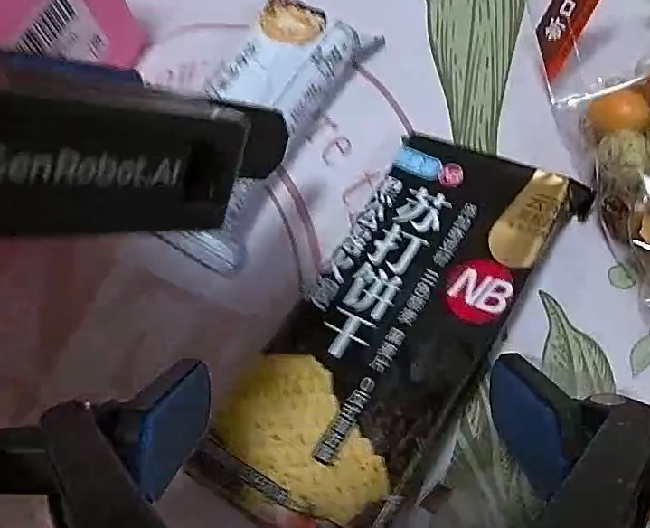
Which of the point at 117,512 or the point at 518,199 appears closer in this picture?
the point at 117,512

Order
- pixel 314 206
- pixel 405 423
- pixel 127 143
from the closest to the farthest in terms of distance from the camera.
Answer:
pixel 127 143 → pixel 405 423 → pixel 314 206

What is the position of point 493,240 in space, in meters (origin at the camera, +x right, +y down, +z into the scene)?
(0.043, -0.006, 0.171)

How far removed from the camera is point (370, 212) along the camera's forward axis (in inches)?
7.33

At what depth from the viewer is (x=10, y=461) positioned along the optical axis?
83 millimetres

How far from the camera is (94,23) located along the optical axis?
0.230 metres

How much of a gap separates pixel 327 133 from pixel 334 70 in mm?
22

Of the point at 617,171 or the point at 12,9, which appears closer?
the point at 617,171

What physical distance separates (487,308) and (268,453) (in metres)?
0.065

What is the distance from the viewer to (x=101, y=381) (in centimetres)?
19.6

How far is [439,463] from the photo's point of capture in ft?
0.524

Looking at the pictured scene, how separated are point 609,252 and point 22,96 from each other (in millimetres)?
153

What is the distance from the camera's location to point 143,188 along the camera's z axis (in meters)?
0.095

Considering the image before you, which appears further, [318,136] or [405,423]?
[318,136]

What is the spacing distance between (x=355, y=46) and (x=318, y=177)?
51mm

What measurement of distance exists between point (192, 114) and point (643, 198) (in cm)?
11.5

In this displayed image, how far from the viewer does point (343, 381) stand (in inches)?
6.48

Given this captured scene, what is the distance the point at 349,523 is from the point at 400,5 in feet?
0.587

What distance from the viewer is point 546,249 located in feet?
0.584

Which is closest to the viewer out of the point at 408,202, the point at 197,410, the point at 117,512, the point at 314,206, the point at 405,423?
the point at 117,512

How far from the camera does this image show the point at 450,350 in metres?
0.162

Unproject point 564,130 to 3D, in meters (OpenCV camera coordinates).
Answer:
(0.073, -0.040, 0.194)

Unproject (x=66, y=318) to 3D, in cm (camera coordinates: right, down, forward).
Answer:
(-8.5, 1.9, 21.0)
